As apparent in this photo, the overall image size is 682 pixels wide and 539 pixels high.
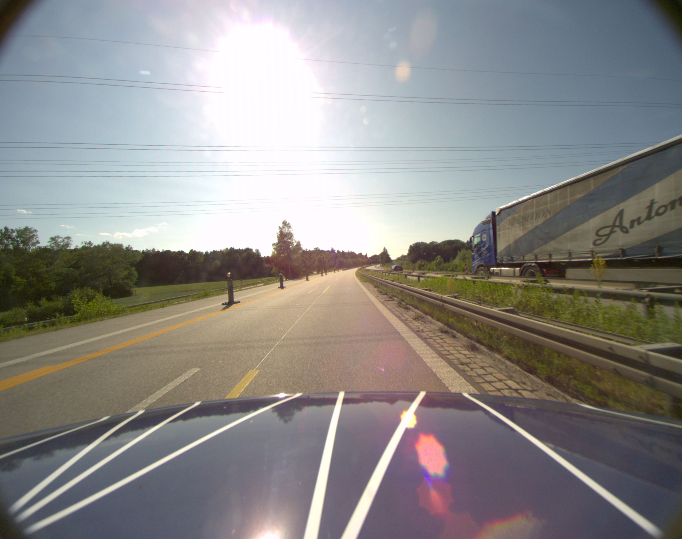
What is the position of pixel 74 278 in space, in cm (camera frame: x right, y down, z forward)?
(-7270, 172, 6504)

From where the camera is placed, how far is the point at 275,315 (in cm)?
870

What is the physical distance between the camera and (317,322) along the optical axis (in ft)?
24.7

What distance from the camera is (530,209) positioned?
1013cm

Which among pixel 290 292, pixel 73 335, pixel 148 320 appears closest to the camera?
pixel 73 335

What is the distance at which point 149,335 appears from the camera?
21.6ft

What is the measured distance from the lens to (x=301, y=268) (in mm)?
53433

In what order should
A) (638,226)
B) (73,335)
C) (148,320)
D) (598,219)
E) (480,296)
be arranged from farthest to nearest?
(148,320) > (598,219) > (73,335) > (638,226) > (480,296)

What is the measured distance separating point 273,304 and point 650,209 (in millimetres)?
13064

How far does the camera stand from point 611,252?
7080mm

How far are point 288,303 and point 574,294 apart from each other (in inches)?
405

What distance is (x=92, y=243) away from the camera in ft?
223

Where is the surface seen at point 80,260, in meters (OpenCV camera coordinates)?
(-81.89, -3.50, 75.00)

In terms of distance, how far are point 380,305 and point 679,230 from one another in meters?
8.26

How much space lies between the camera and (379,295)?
13873mm

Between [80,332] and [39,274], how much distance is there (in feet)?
354

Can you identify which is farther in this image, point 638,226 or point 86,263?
point 86,263

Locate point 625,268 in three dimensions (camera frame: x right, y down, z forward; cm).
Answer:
(960, -13, 811)

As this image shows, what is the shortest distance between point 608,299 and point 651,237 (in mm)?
4763

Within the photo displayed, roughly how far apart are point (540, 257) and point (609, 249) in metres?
2.49

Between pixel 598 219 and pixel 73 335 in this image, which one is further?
pixel 598 219

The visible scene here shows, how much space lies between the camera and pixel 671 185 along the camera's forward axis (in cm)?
578
